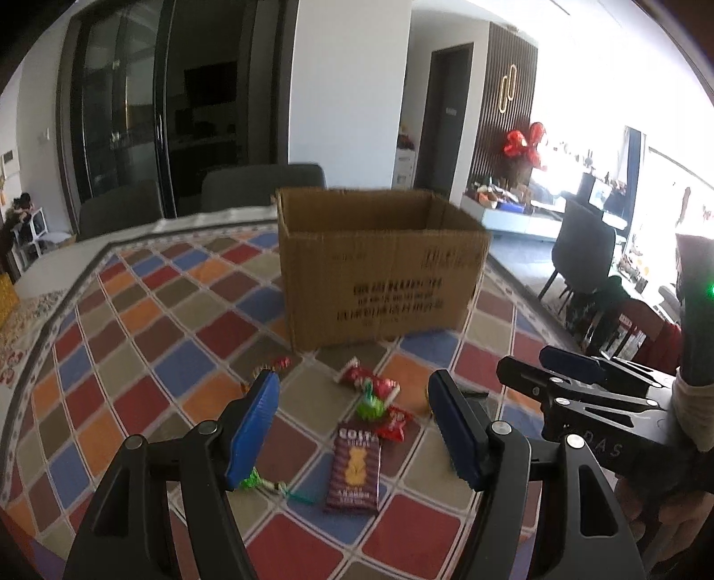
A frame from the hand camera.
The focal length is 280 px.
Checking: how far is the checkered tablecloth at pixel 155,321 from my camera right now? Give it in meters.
Roughly 0.333 metres from the viewpoint.
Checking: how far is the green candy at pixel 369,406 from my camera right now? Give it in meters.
Roughly 0.246 metres from the viewpoint.
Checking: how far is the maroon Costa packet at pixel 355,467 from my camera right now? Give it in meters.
Roughly 0.211 metres from the viewpoint.
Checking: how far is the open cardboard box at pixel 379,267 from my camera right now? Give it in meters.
Roughly 0.268 metres from the viewpoint.
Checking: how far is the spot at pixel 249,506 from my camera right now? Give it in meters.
Roughly 0.177 metres from the viewpoint.
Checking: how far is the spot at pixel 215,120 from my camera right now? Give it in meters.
Roughly 2.462 metres from the viewpoint.
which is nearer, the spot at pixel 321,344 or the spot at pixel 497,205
The spot at pixel 321,344 is in front.
